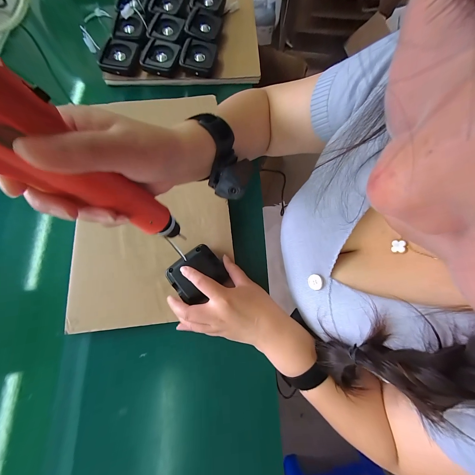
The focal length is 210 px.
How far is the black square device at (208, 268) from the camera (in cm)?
29.3
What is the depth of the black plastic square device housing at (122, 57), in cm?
40.6
